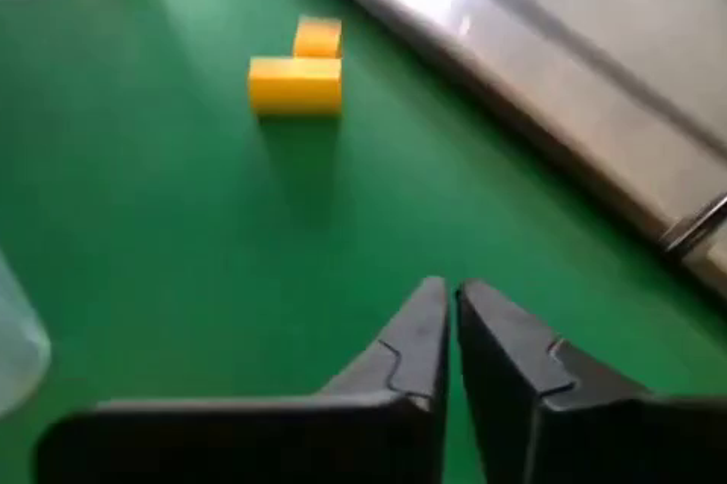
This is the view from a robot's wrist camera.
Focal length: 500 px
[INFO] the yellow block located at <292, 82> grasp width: 3.5 centimeters
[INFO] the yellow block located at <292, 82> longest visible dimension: 5.8 centimeters
